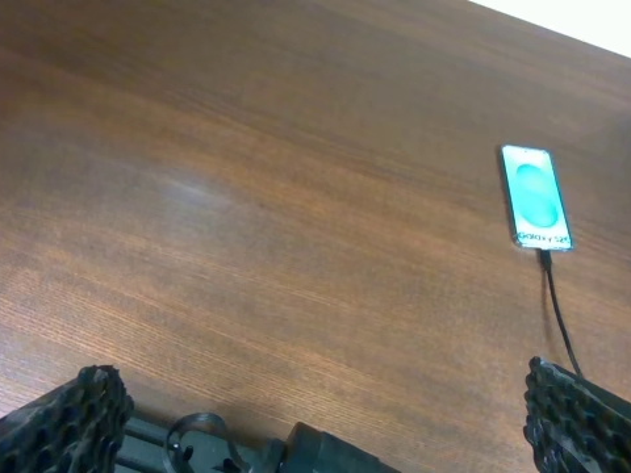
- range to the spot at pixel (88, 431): 8.3 cm
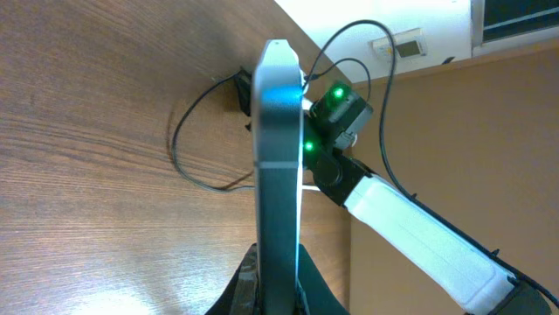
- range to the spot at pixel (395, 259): 84.9 cm
